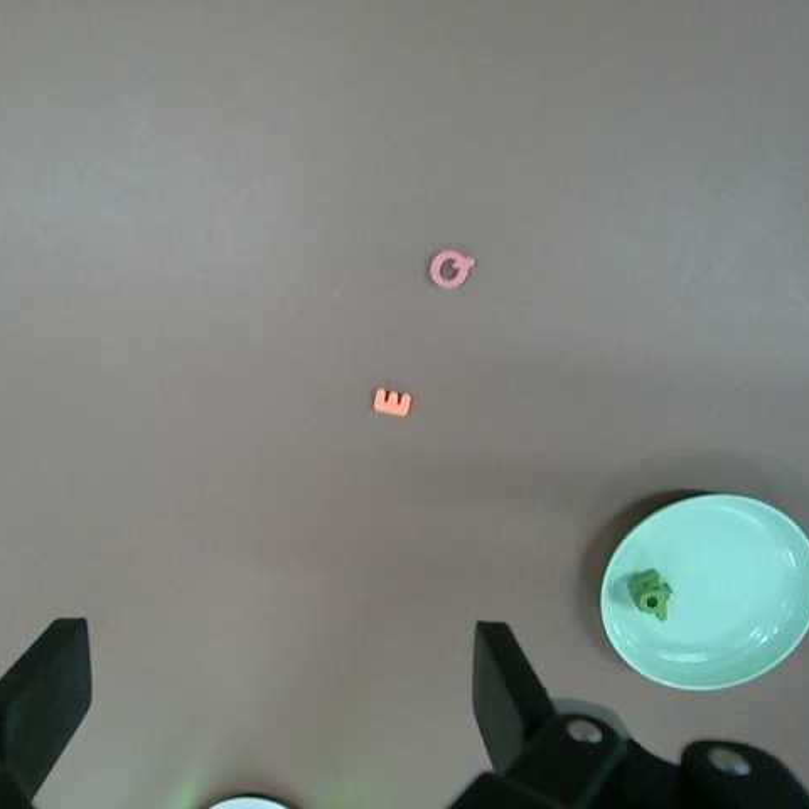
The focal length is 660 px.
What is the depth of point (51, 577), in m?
0.67
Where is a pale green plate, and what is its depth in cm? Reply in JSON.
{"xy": [739, 565], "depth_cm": 62.3}
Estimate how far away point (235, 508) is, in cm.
64.4
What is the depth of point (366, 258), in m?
0.59
